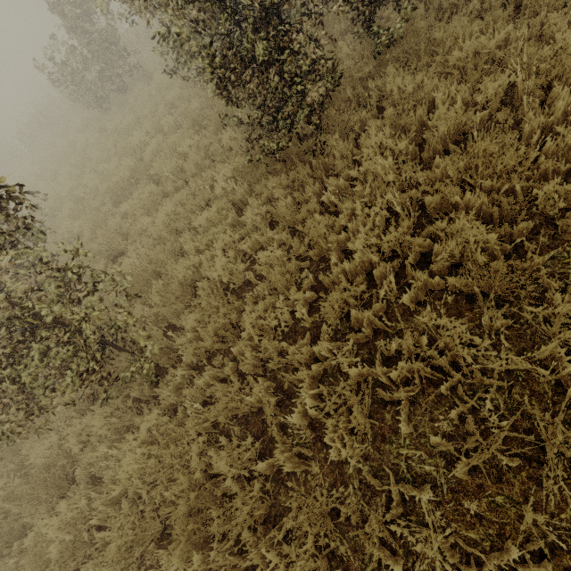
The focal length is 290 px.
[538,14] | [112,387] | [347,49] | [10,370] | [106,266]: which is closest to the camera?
[10,370]

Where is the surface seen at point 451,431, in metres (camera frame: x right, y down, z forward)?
(1.55, 1.37, 2.68)

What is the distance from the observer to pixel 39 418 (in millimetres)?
5367

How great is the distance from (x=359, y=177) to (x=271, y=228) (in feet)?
5.80

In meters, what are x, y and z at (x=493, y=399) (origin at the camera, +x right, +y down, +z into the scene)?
(1.93, 1.05, 2.64)

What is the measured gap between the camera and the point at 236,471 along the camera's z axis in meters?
3.09

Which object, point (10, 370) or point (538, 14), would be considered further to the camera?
point (538, 14)

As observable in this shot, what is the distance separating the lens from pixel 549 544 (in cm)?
212

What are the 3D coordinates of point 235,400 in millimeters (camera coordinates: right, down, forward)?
(-645, 1466, 3650)

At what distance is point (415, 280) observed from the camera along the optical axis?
3.33m

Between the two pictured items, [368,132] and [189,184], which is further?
[189,184]

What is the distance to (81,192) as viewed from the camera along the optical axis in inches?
406

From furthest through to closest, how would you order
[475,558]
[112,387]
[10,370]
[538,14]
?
[538,14] > [112,387] > [10,370] > [475,558]

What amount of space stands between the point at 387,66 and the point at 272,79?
288 centimetres

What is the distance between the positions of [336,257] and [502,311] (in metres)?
1.95

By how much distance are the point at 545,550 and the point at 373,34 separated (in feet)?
22.1

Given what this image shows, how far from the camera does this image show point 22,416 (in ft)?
10.9

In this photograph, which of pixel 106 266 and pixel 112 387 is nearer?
pixel 112 387

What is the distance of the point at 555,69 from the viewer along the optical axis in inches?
143

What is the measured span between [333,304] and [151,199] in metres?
5.89

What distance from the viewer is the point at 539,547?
6.57ft

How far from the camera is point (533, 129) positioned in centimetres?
345

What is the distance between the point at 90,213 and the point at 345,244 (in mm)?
7371
